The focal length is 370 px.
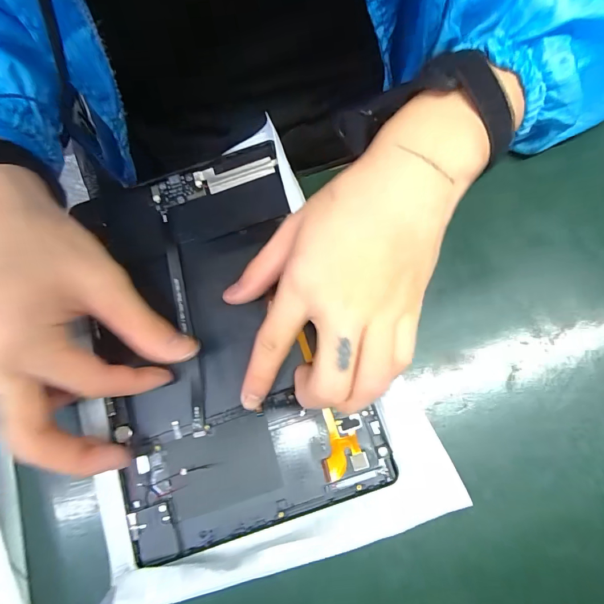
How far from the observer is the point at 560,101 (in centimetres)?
21.1

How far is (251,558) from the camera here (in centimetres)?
19.6

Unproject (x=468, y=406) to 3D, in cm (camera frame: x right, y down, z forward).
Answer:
(9.9, 6.2, 22.2)

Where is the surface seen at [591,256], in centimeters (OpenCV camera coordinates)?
(18.4, -2.9, 23.7)

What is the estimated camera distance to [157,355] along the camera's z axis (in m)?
0.203

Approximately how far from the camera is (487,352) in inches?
9.02

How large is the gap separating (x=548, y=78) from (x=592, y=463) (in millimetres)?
214

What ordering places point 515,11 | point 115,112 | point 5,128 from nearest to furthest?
point 515,11, point 5,128, point 115,112

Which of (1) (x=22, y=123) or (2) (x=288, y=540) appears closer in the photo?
(2) (x=288, y=540)

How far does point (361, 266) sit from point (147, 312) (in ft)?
0.388

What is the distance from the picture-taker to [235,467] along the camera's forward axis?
223mm

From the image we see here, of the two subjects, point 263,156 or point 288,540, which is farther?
point 263,156

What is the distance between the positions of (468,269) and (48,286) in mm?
236

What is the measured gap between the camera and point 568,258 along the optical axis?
23.6 centimetres

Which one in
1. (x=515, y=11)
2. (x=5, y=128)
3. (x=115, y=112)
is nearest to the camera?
(x=515, y=11)

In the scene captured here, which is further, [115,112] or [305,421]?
[115,112]

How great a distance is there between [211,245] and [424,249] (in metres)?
0.141

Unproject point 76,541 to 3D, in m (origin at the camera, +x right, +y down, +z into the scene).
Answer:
(-0.137, 0.145, 0.226)

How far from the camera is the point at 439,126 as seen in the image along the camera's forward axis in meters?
0.195

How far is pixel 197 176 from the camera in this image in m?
0.266

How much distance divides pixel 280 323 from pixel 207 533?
0.419ft

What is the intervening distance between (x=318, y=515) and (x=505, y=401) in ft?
0.418

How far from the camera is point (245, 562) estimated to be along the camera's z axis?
0.637ft
